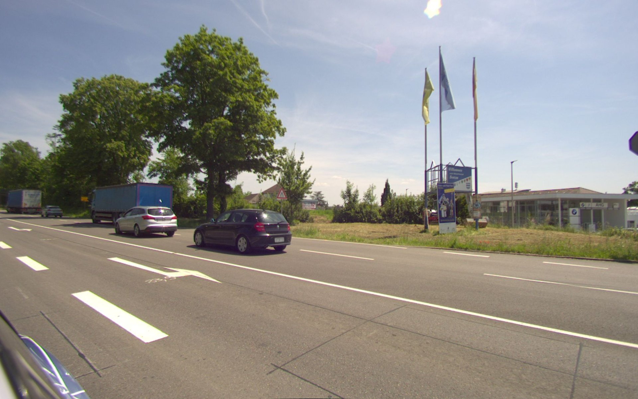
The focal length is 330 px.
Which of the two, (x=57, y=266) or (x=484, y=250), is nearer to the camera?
(x=57, y=266)

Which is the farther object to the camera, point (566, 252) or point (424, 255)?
point (566, 252)

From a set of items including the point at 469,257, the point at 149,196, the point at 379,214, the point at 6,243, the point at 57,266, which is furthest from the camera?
the point at 379,214

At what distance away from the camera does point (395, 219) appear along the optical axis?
35.7 meters

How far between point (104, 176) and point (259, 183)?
23531 millimetres

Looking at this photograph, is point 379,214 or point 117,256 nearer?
point 117,256

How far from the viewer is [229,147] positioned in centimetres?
2690

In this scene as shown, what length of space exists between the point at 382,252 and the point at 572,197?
55.1 metres

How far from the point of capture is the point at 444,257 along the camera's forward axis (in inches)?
411

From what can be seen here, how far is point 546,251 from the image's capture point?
1186 centimetres

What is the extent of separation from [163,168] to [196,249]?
34.2 m

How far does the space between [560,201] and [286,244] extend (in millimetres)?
59365

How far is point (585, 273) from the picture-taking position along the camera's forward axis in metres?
8.04

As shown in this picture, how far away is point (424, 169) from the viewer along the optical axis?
2341 cm

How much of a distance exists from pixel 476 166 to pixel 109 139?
42563mm

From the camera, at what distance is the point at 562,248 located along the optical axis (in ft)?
39.8

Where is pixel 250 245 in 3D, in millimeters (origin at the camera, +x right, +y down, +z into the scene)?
(-1940, 1411, 10127)

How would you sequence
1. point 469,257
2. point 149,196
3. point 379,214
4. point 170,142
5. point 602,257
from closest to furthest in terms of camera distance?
point 469,257 < point 602,257 < point 149,196 < point 170,142 < point 379,214

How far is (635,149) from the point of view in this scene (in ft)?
40.9

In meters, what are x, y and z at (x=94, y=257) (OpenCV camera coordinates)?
(-6.08, 1.59, 9.18)

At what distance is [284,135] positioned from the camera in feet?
106

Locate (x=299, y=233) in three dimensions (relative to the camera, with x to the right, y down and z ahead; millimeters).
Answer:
(-443, 1068, 10328)

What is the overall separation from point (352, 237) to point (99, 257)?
10.5m
